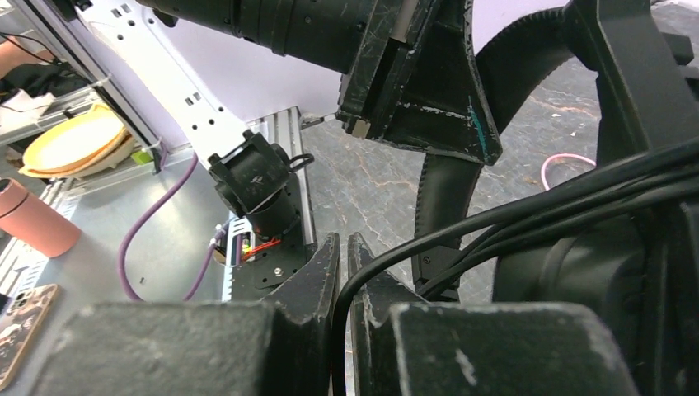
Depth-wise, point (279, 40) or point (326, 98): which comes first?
Comparing how far point (279, 40) and point (326, 98) are from the camera, the nearer is point (279, 40).
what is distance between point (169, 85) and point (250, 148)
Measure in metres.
From point (169, 85) to point (250, 148) it is 0.102 metres.
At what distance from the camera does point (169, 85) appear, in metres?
Point (169, 85) is at a depth of 0.365 metres.
